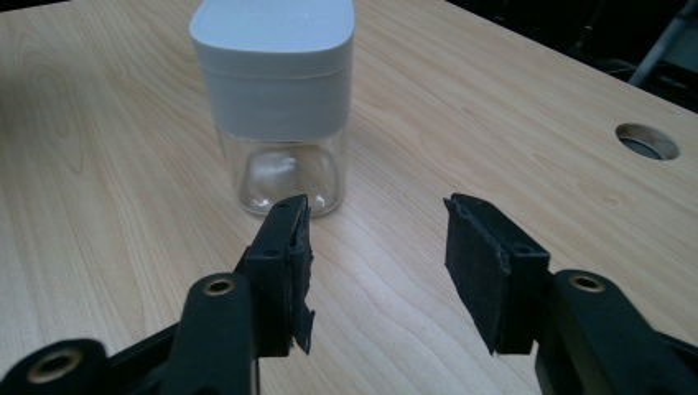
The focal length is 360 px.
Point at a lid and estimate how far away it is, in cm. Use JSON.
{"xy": [282, 38], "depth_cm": 15.1}
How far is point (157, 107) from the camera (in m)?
0.30
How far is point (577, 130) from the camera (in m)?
0.31
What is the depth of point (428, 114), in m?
0.32
